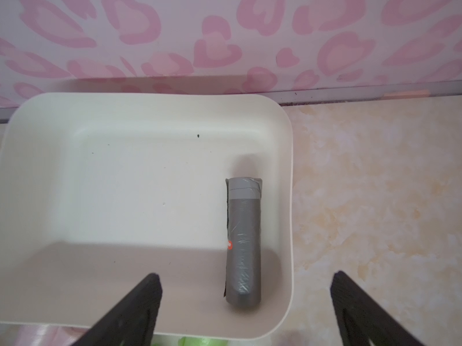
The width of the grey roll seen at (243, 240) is 0.040 m.
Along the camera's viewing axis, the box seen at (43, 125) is 0.265 m out.
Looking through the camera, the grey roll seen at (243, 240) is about 0.244 m away.
